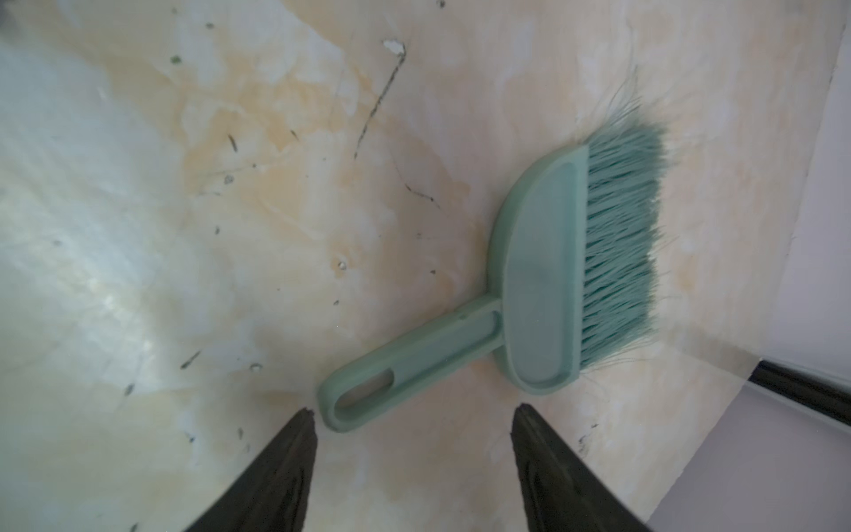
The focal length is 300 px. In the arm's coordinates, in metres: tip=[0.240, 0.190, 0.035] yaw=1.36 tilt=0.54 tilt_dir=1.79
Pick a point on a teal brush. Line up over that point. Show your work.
Teal brush: at (565, 305)
Going straight down, the gripper lands at: (379, 377)
Offset right in the image ≈ 0.107 m
Offset up in the image ≈ 0.007 m
Image right, in the arm's axes = (cos(yaw), sin(yaw)) = (cos(1.36), sin(1.36)) = (0.209, 0.978)
Image up, in the arm's axes = (-sin(yaw), cos(yaw)) = (-0.978, 0.209)
Move = offset right × image right + offset up × image up = 0.107 × (0.209, 0.978) + 0.007 × (-0.978, 0.209) = (0.016, 0.106) m
New position = tip + move = (0.240, 0.190) + (0.016, 0.106) = (0.256, 0.296) m
Length of the move = √(0.016² + 0.106²) = 0.107 m
Already lined up (within 0.02 m)? 0.107 ≥ 0.02, so no
